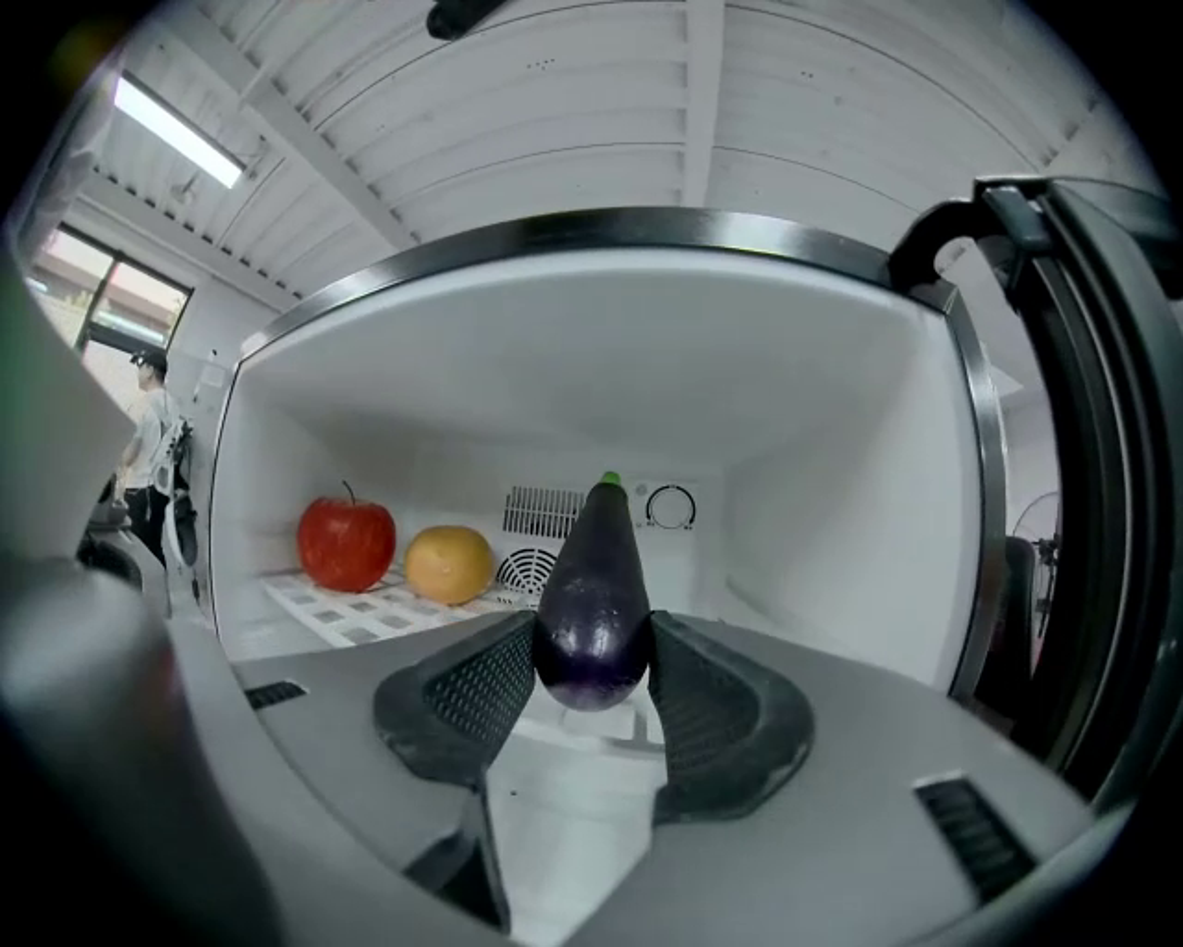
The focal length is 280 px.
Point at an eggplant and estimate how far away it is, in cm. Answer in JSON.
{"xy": [594, 596], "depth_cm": 10.0}
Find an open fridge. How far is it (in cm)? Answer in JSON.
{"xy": [841, 463], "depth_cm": 9.3}
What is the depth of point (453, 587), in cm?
17.0
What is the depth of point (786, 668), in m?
0.05
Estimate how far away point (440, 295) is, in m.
0.07
